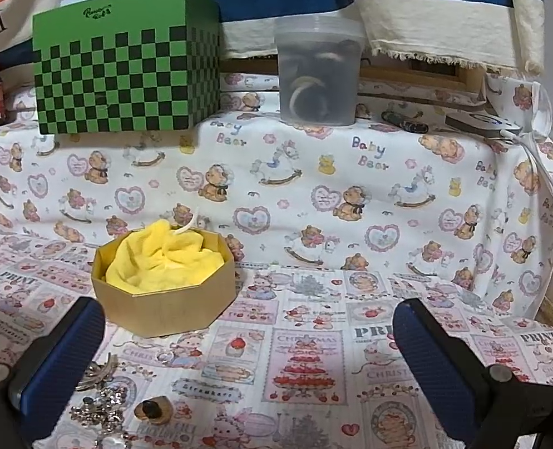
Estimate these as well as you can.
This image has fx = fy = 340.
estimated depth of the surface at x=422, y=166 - 0.292 meters
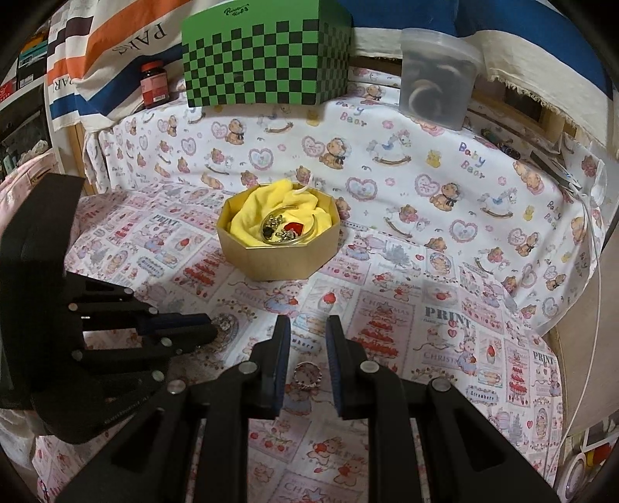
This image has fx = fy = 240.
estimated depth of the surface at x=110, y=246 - 0.241 meters
